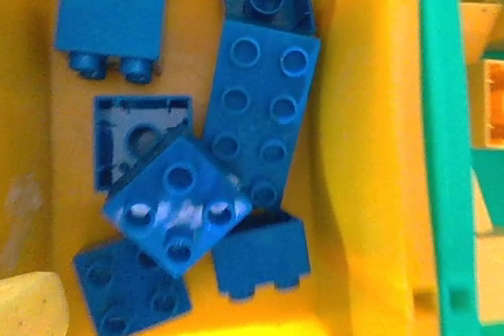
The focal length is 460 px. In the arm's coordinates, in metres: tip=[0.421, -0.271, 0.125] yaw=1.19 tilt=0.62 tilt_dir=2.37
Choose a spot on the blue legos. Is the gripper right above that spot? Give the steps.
Blue legos: pixel (264, 104)
Going straight down, the gripper lands at: (245, 248)
Offset right in the image ≈ 0.006 m
Offset up in the image ≈ 0.048 m
Image right, in the arm's axes = (cos(yaw), sin(yaw)) = (cos(1.19), sin(1.19)) = (0.372, 0.928)
Image up, in the arm's axes = (-sin(yaw), cos(yaw)) = (-0.928, 0.372)
Move = offset right · image right + offset up · image up = 0.006 · (0.372, 0.928) + 0.048 · (-0.928, 0.372) = (-0.042, 0.023) m
Target = tip + move = (0.421, -0.271) + (-0.042, 0.023) = (0.379, -0.248) m
Distance to move = √((-0.042)² + 0.023²) = 0.048 m
Lined up (within 0.02 m)? 0.048 ≥ 0.02, so no
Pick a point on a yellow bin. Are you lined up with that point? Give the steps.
Yellow bin: pixel (362, 17)
Going straight down, the gripper lands at: (245, 248)
Offset right in the image ≈ 0.032 m
Offset up in the image ≈ 0.072 m
Image right, in the arm's axes = (cos(yaw), sin(yaw)) = (cos(1.19), sin(1.19)) = (0.372, 0.928)
Image up, in the arm's axes = (-sin(yaw), cos(yaw)) = (-0.928, 0.372)
Move = offset right · image right + offset up · image up = 0.032 · (0.372, 0.928) + 0.072 · (-0.928, 0.372) = (-0.055, 0.056) m
Target = tip + move = (0.421, -0.271) + (-0.055, 0.056) = (0.366, -0.215) m
Distance to move = √((-0.055)² + 0.056²) = 0.078 m
Lined up (within 0.02 m)? 0.078 ≥ 0.02, so no
